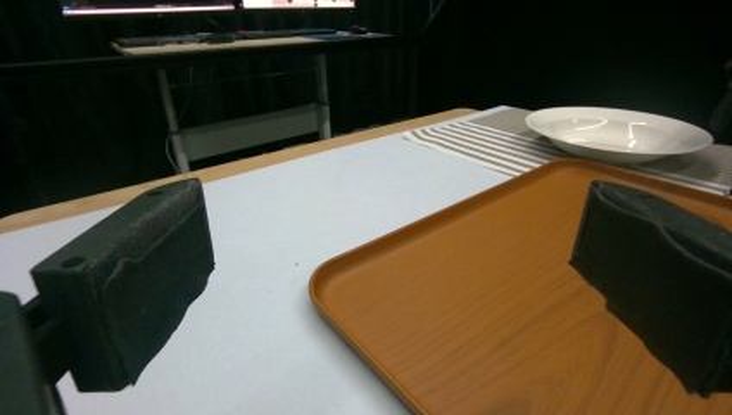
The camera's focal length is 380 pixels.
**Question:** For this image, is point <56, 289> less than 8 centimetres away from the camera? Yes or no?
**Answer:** yes

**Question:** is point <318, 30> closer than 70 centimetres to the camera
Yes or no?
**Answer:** no

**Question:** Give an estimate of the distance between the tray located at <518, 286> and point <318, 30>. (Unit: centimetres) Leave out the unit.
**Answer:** 172.7

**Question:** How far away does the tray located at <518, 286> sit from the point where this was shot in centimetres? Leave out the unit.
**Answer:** 26.5

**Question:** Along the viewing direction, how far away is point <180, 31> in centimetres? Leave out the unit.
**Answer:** 166.7

